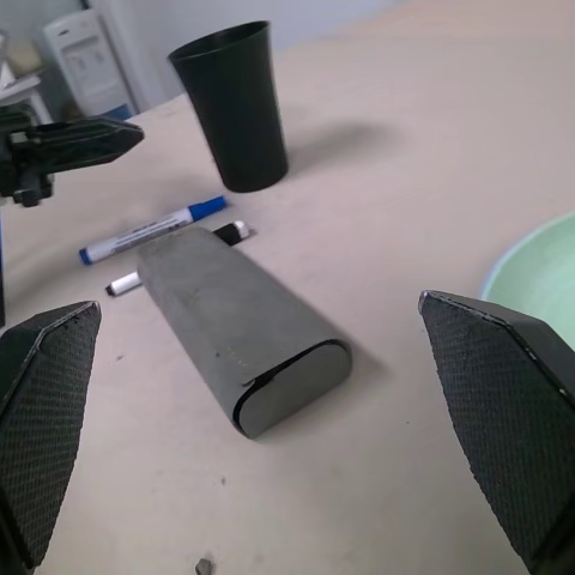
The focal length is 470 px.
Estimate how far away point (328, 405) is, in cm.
21.3
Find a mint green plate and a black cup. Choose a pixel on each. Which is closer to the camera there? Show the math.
Mint green plate: at (549, 278), depth: about 21.5 cm
Black cup: at (248, 146), depth: about 38.9 cm
Compare the depths: 21.5 < 38.9
Closer: mint green plate
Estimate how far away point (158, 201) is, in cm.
45.4
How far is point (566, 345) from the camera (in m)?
0.070
